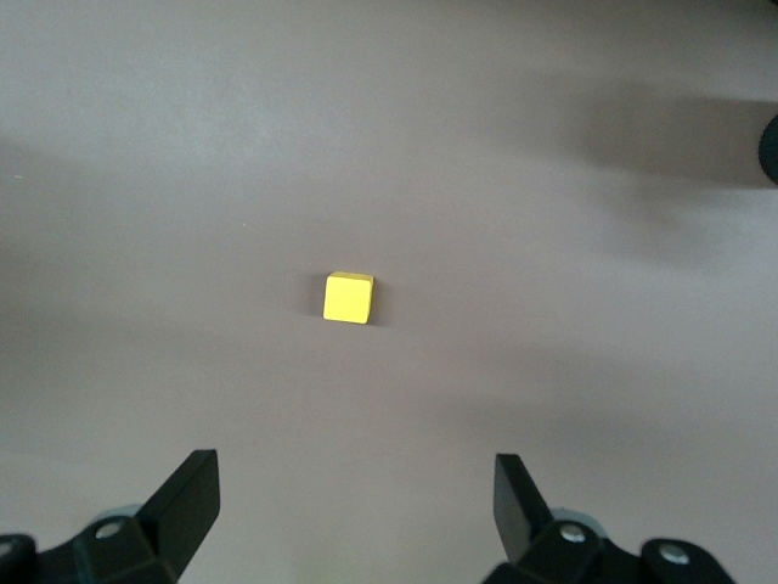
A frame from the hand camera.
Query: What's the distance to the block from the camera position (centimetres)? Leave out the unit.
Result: 53.0
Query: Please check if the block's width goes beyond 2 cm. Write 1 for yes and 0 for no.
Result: 1
